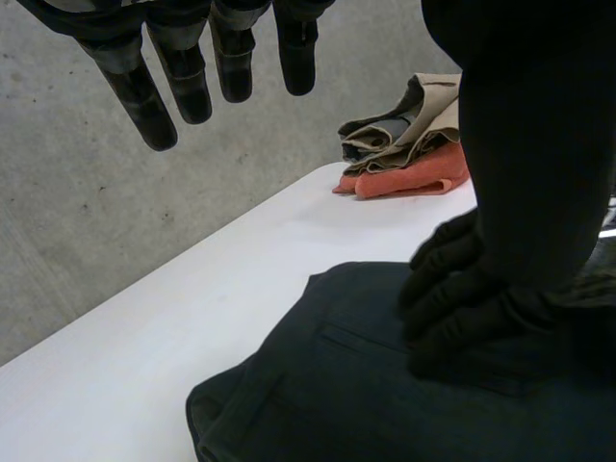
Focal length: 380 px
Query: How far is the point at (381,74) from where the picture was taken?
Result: approximately 45.3 inches
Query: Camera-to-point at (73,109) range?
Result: approximately 23.1 inches
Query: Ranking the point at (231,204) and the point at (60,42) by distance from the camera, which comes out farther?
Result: the point at (231,204)
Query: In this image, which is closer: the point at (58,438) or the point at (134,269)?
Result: the point at (58,438)
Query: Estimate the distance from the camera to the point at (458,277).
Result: approximately 8.1 inches
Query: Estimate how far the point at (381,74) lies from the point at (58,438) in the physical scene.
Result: approximately 45.1 inches
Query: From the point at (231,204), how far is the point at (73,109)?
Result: approximately 12.8 inches
